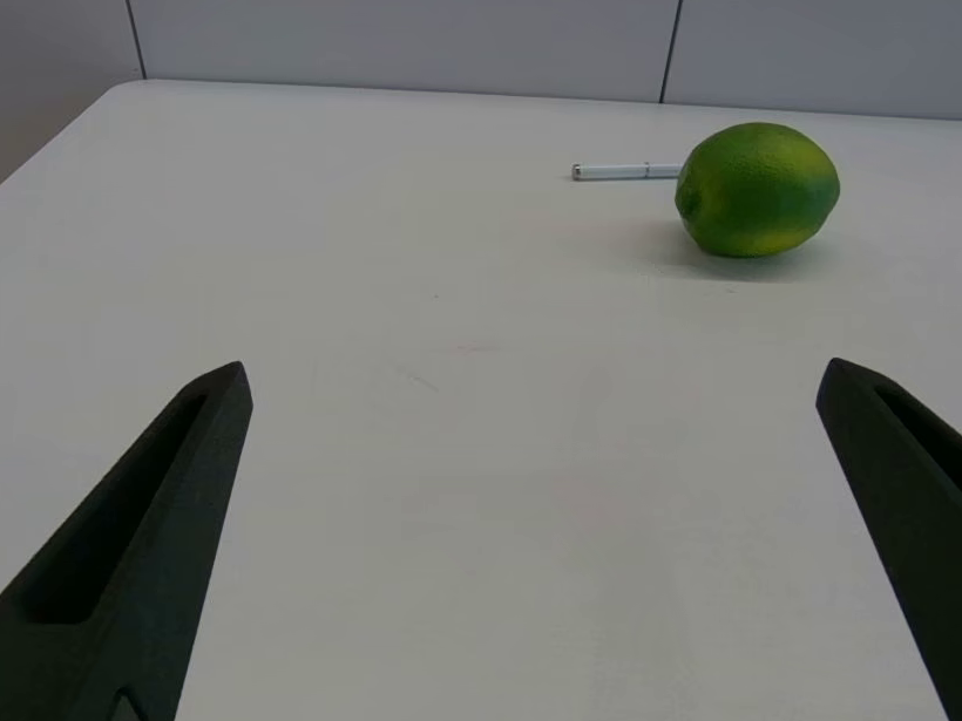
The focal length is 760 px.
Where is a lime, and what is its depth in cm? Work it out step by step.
Location: (757, 188)
Edges: (684, 222), (828, 157)
Size in pixels = √((828 - 684)² + (222 - 157)²) = 158 px
True size ≈ 7.6 cm
Distance = focal length × true size / size in pixels = 760 × 7.6 / 158 = 36.6 cm
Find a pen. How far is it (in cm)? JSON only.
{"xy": [622, 171], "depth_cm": 48.0}
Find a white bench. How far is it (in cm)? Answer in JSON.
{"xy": [381, 371], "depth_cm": 32.0}
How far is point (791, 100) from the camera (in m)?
0.595
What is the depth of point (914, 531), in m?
0.095
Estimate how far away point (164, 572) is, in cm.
8.4
